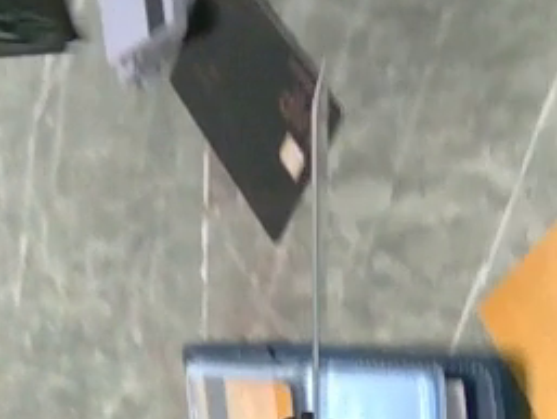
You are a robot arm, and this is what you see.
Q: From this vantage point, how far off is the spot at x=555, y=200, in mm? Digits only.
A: 210
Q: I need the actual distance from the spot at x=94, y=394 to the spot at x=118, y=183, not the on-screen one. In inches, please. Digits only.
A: 4.0
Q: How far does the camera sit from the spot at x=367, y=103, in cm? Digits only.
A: 26.5
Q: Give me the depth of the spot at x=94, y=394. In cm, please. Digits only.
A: 43.2
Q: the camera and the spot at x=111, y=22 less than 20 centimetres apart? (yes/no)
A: No.
